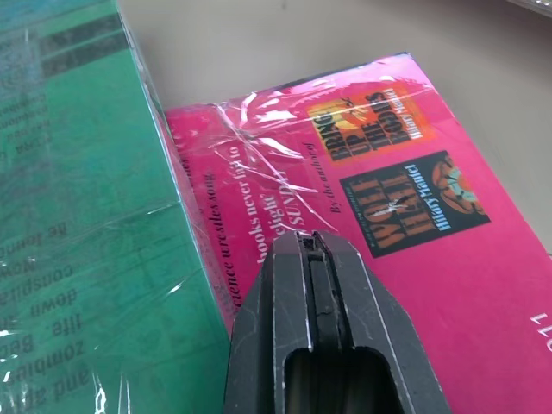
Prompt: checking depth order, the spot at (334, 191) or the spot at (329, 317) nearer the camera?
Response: The spot at (329, 317)

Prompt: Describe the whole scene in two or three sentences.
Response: A green book and a bright pink book, both with shiny clear plastic covering, lie on a pale grey surface. The pink one shows printed text and two small pictures of book covers, one orange and one dark. A worn black gripper reaches in from the bottom of the view, and a bit of something silvery shows in the top right corner.

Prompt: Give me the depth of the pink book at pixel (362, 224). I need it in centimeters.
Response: 11.6 centimetres

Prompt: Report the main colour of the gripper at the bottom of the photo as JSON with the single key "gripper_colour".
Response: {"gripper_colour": "black"}

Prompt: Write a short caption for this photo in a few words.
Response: Black gripper over plastic-covered books

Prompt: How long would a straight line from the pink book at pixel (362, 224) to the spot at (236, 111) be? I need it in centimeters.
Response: 6.5 centimetres

